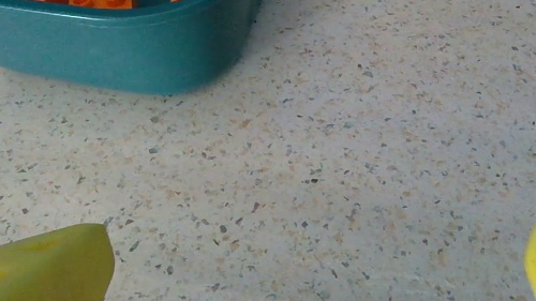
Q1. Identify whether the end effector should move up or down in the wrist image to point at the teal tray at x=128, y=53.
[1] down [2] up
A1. 2

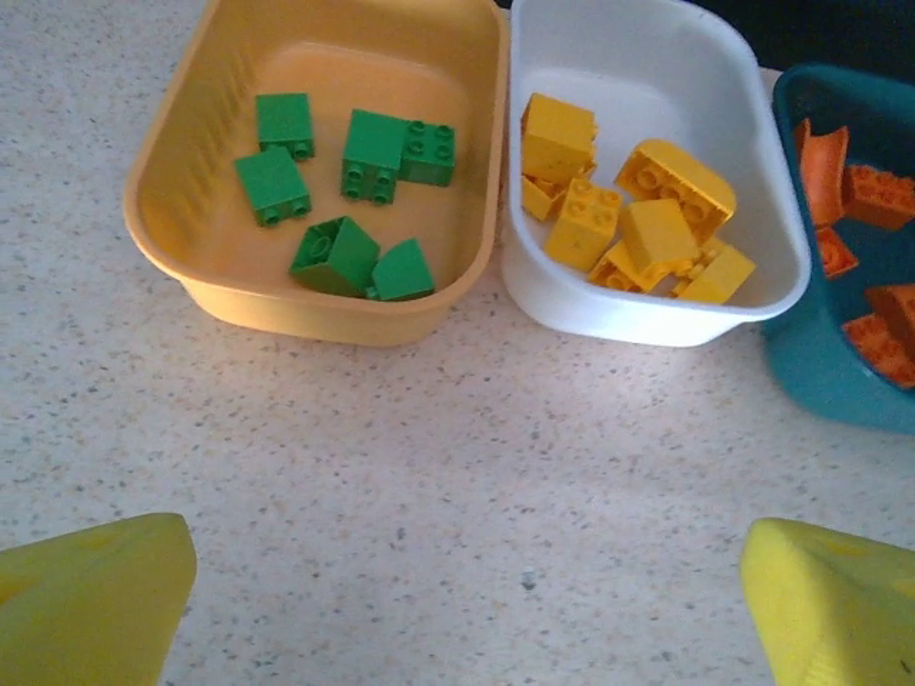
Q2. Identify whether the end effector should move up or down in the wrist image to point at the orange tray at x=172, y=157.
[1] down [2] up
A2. 2

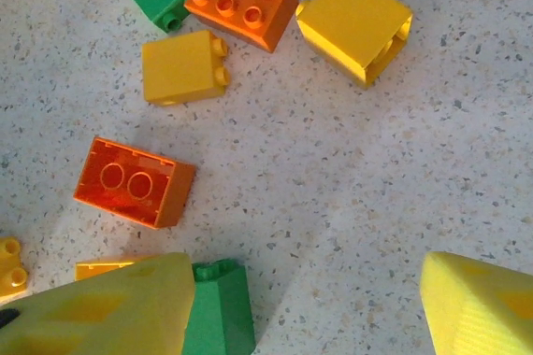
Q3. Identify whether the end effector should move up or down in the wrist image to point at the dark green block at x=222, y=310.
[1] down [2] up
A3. 1

